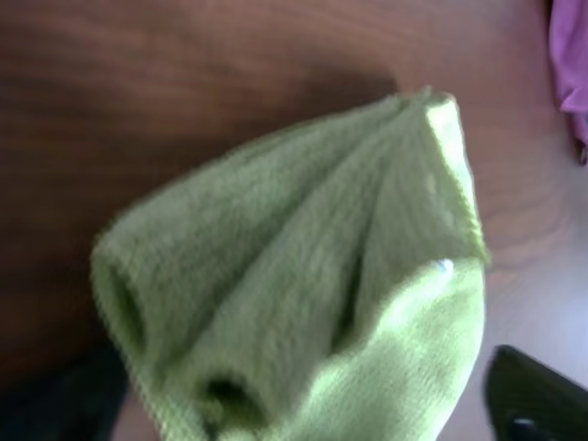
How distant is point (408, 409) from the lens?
0.442ft

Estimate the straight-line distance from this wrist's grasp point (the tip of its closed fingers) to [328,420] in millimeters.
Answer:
36

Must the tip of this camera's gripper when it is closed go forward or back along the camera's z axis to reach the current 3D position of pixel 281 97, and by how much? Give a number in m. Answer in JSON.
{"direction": "forward", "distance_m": 0.047}

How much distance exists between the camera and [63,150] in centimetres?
9.3

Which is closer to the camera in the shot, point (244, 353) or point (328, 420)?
point (244, 353)

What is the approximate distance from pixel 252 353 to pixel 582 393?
5.9cm

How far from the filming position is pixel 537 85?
1.236ft

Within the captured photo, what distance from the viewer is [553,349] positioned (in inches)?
13.99

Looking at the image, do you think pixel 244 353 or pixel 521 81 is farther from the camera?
pixel 521 81

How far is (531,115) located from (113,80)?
1.204 ft

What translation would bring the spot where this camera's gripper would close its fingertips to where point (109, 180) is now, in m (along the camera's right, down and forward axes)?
(-0.047, -0.044, 0.005)

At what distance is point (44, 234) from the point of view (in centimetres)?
8.9

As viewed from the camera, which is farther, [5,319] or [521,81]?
[521,81]

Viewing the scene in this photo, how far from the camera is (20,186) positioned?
87mm

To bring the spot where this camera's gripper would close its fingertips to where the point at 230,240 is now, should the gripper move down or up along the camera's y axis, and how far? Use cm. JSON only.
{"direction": "up", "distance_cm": 2.9}

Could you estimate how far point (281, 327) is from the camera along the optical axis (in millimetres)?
76

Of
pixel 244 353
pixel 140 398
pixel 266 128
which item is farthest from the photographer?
pixel 266 128

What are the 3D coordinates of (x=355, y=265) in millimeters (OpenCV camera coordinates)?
(14, 10, 90)

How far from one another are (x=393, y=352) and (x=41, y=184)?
117mm

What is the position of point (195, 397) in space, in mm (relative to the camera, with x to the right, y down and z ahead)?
(-19, 35, 78)

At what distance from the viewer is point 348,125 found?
0.390ft

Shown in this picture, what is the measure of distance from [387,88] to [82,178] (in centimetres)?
14.5

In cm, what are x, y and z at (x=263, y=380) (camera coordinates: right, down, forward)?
(-0.5, 2.8, 7.0)

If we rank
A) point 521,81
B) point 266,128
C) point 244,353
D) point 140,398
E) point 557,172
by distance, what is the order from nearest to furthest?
point 244,353 → point 140,398 → point 266,128 → point 521,81 → point 557,172

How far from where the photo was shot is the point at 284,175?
0.330 ft

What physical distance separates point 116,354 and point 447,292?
12.8 centimetres

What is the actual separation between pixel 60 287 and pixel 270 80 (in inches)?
3.61
